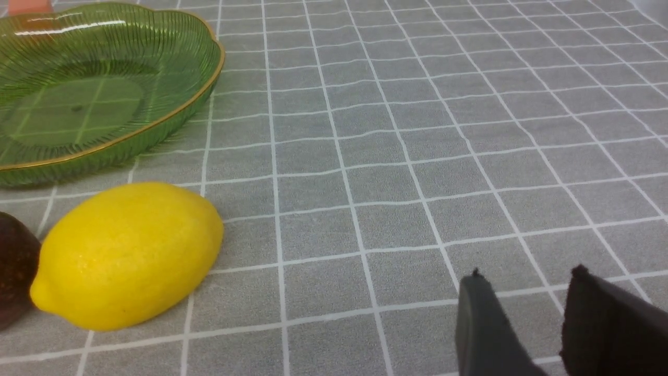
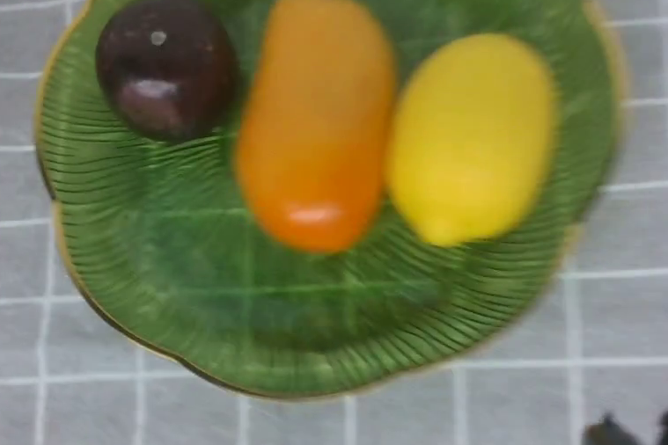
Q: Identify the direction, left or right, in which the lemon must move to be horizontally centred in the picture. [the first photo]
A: Right.
